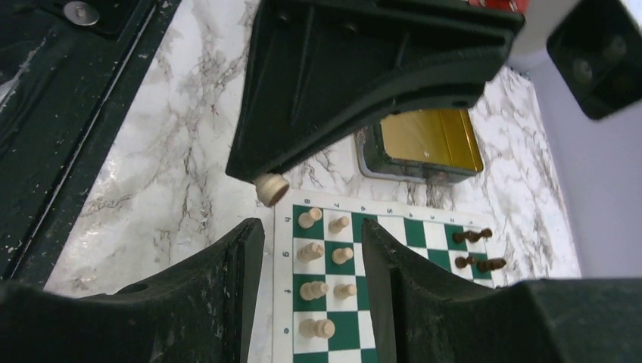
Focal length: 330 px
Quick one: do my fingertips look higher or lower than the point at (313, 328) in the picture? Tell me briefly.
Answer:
The fingertips are higher in the picture.
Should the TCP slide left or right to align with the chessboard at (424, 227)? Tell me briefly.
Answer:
Right, that's it.
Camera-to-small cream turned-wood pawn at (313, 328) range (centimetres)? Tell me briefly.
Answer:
The depth is 29.7 cm.
